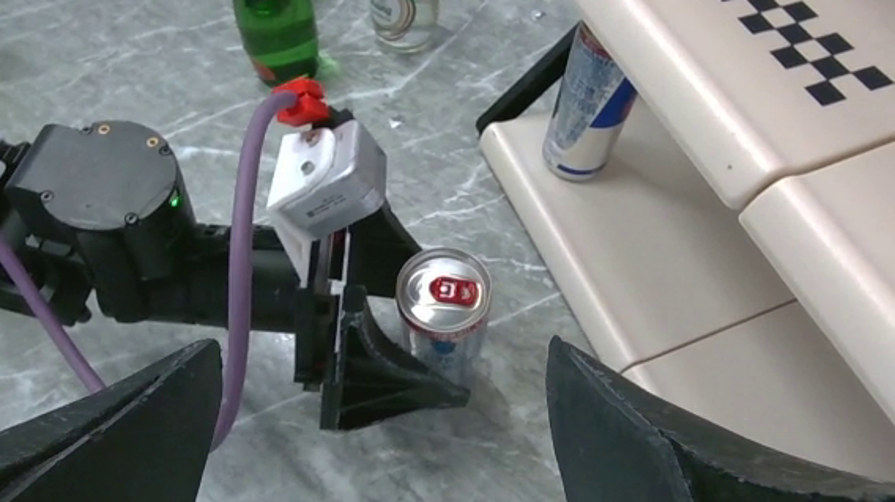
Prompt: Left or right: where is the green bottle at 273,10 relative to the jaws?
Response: left

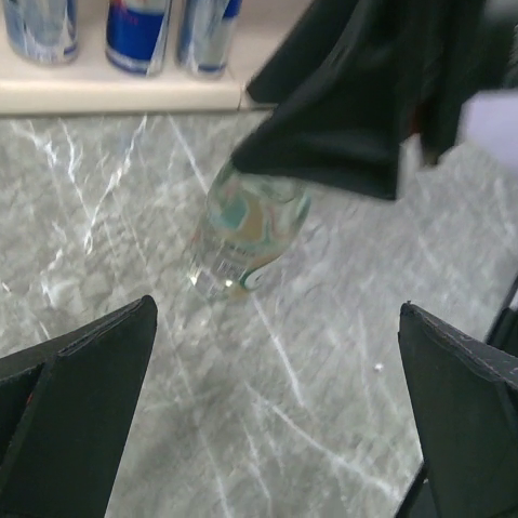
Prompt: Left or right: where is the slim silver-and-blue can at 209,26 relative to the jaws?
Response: left

